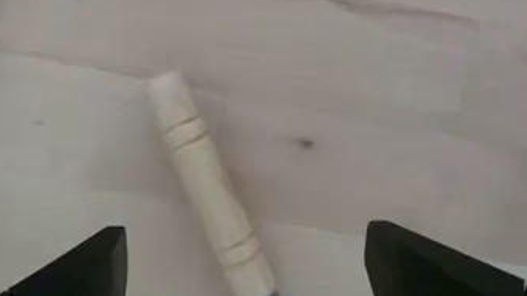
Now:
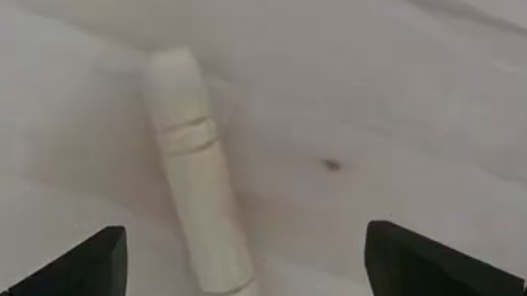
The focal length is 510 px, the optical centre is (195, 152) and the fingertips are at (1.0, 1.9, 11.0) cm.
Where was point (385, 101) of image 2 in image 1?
[339, 87]
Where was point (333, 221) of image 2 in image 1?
[315, 187]
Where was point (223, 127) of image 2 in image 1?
[214, 124]
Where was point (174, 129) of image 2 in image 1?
[172, 129]
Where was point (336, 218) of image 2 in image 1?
[317, 184]
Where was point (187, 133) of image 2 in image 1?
[181, 131]
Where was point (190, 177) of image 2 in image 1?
[191, 164]
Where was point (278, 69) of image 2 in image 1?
[250, 74]
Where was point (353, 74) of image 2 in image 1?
[310, 70]
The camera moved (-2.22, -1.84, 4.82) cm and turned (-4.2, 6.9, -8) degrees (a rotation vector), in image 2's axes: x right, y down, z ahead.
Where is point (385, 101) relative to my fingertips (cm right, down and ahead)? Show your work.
Match in image 1: (339, 87)
Lens distortion: small
Corrected for the turn = (339, 87) rotated by (4.2, -6.9, 8) degrees = (286, 67)
Disparity in x = 286 - 385 = -99 px
Pixels from centre = 286 - 195 = 91 px
Depth = (focal length * move right - pixels from centre * move ahead) / disparity = (510 * (-2.22) - 91 * 4.82) / (-99) = (-1132.2 - 438.62) / (-99) = -1570.82 / (-99) = 15.9 cm
Right of the camera = (x - centre x) * depth / focal length = (385 - 195) * 15.9 / 510 = 5.9 cm
Down from the camera = (y - centre y) * depth / focal length = (101 - 152) * 15.9 / 510 = -1.6 cm
Offset = (right, down, depth) - fingertips = (5.9, -1.6, 15.9) - (1.0, 1.9, 11.0) = (4.9, -3.5, 4.9) cm
Between the fingers? no
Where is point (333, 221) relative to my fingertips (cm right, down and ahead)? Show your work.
Match in image 1: (315, 187)
Lens distortion: small
Corrected for the turn = (315, 187) rotated by (4.2, -6.9, 8) degrees = (248, 161)
Disparity in x = 248 - 333 = -85 px
Pixels from centre = 248 - 195 = 53 px
Depth = (focal length * move right - pixels from centre * move ahead) / disparity = (510 * (-2.22) - 53 * 4.82) / (-85) = (-1132.2 - 255.46) / (-85) = -1387.66 / (-85) = 16.3 cm
Right of the camera = (x - centre x) * depth / focal length = (333 - 195) * 16.3 / 510 = 4.4 cm
Down from the camera = (y - centre y) * depth / focal length = (221 - 152) * 16.3 / 510 = 2.2 cm
Offset = (right, down, depth) - fingertips = (4.4, 2.2, 16.3) - (1.0, 1.9, 11.0) = (3.4, 0.3, 5.3) cm
Between the fingers? no
